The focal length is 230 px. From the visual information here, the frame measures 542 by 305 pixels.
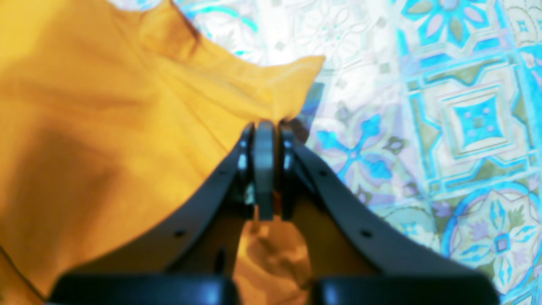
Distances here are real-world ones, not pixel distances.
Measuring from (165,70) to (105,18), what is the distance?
70 mm

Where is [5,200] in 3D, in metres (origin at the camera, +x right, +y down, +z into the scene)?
(-0.205, 0.036, 0.176)

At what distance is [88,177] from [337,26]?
0.694 ft

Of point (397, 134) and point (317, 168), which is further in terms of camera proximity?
point (397, 134)

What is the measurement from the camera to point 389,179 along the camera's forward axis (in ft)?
0.54

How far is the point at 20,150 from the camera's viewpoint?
0.572 ft

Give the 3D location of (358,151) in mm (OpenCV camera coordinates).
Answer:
(63, -1, 166)

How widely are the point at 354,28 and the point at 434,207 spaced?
13.9cm

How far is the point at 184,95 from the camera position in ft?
0.53

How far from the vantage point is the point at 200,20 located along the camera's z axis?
17.2cm

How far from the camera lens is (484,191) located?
16.0 centimetres

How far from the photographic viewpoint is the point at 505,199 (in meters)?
0.16

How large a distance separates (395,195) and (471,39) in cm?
12.3

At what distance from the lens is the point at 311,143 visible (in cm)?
16.8

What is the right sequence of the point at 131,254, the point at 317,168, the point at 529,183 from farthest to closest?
the point at 529,183 > the point at 317,168 > the point at 131,254

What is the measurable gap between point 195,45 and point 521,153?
0.24 metres

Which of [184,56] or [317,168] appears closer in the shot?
[317,168]

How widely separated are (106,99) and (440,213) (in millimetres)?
251

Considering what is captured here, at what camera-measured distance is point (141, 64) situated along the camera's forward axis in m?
0.17

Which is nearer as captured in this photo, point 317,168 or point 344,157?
point 317,168

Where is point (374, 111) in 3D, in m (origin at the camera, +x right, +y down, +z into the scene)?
(0.075, -0.030, 0.166)

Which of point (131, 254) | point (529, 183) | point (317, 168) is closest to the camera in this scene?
point (131, 254)

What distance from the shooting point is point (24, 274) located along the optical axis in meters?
0.18
